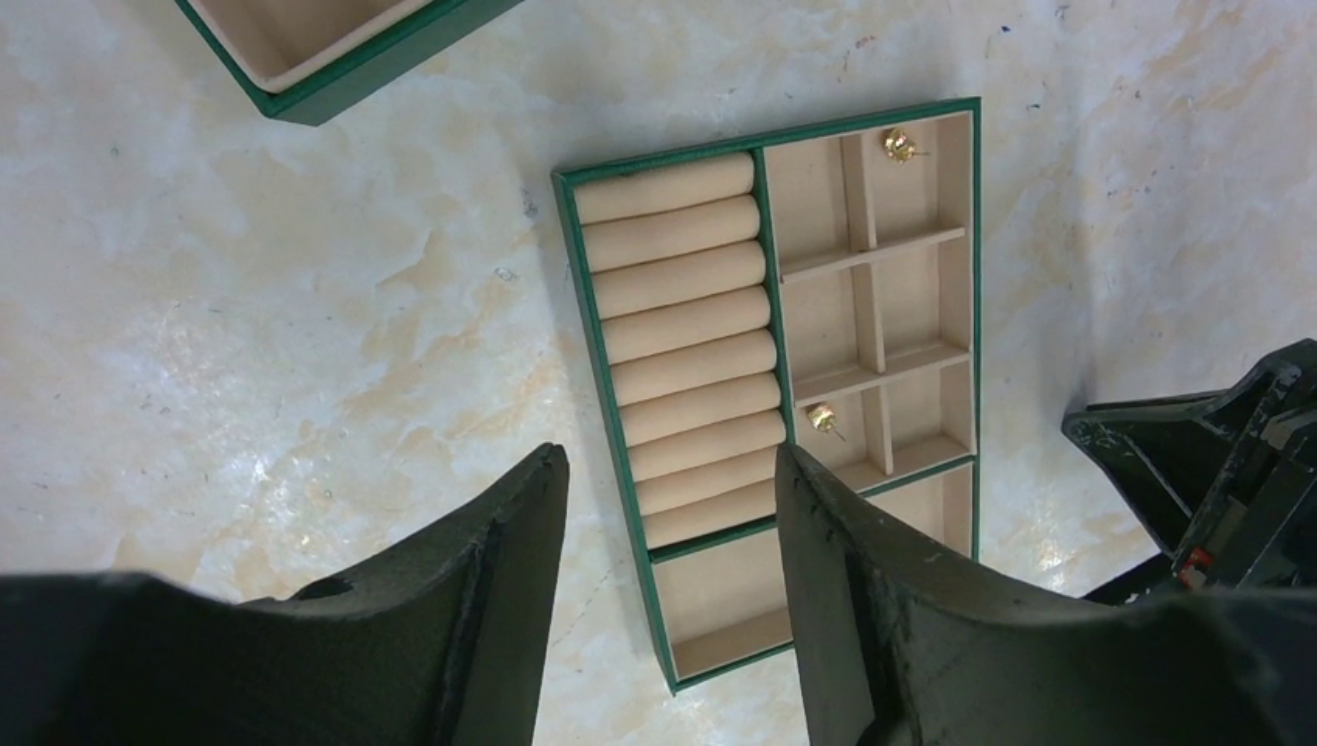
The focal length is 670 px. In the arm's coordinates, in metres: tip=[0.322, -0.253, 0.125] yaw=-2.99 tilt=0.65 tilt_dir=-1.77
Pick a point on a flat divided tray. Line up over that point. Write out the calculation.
Flat divided tray: at (957, 112)
Spot straight below the gripper: (603, 363)
Offset right in the picture ≈ 0.131 m
Offset up in the picture ≈ 0.085 m
Picture right, in the arm's axes = (cos(yaw), sin(yaw)) = (cos(-2.99), sin(-2.99)) = (-0.989, -0.151)
Picture up, in the arm's axes = (-sin(yaw), cos(yaw)) = (0.151, -0.989)
Move = offset right × picture right + offset up × picture up = 0.131 × (-0.989, -0.151) + 0.085 × (0.151, -0.989) = (-0.117, -0.104) m
Goal = tip + move = (0.322, -0.253) + (-0.117, -0.104) = (0.205, -0.357) m
Distance to move = √((-0.117)² + (-0.104)²) = 0.157 m
Lined up to begin with (within 0.02 m)? 0.157 ≥ 0.02, so no
